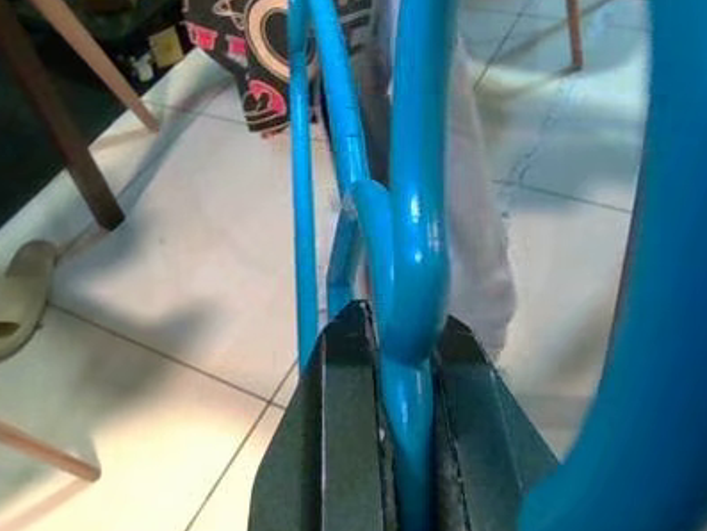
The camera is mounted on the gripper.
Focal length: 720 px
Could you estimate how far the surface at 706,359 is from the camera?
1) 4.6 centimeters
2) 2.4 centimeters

1

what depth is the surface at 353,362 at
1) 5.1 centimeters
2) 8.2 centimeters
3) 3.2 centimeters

2

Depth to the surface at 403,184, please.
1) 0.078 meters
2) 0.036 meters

1

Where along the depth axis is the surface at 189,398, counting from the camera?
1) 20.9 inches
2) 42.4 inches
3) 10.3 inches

2

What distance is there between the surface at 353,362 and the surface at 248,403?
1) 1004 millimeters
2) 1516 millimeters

1

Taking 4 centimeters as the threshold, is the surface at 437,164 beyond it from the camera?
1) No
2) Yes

2

